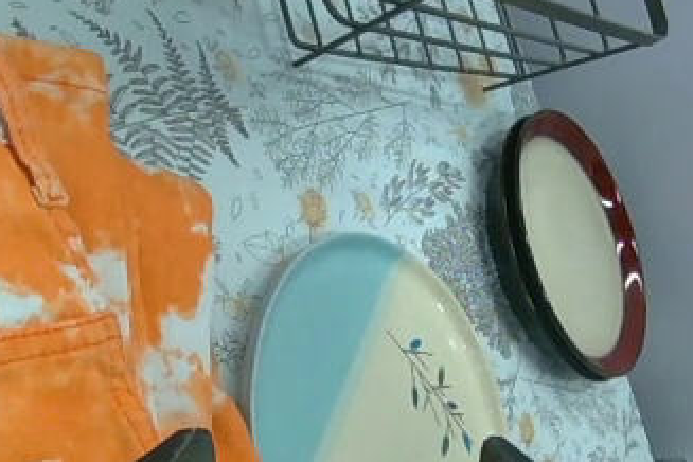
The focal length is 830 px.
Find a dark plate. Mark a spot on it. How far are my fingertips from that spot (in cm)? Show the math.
Where the fingertips would meet: pixel (340, 453), depth ≈ 14.9 cm
Dark plate: pixel (518, 272), depth ≈ 53.8 cm
Ahead = object depth − fingertip depth = 53.8 − 14.9 = 38.9 cm
Right of the fingertips ≈ 11.1 cm
Down from the fingertips ≈ -7.0 cm
Straight-line distance = √(ahead² + right² + down²) = √(38.9² + 11.1² + (-7.0)²) = 41.1 cm
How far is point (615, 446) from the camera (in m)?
0.65
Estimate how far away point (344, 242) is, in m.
0.42
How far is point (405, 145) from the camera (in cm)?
50.9
